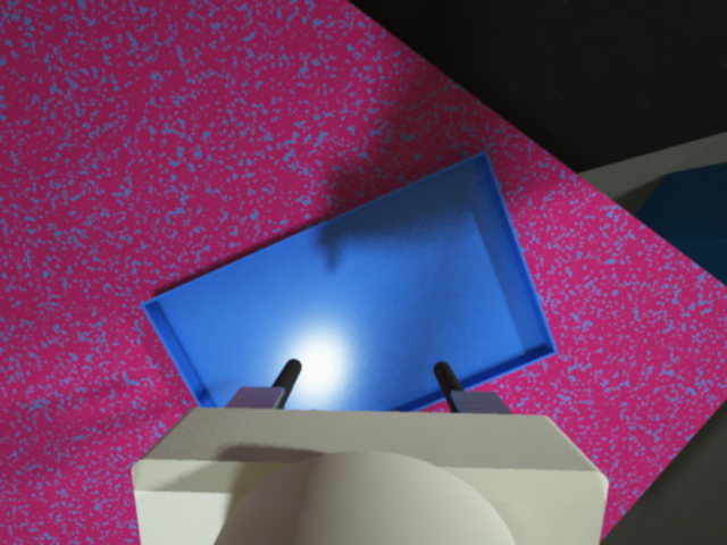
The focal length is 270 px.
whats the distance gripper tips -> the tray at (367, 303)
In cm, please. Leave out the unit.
8.5

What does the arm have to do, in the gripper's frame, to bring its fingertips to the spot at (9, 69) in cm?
left: 27.4, up: 19.8, forward: 7.8

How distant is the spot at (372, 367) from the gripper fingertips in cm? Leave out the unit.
9.4

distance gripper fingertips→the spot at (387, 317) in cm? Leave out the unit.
8.6

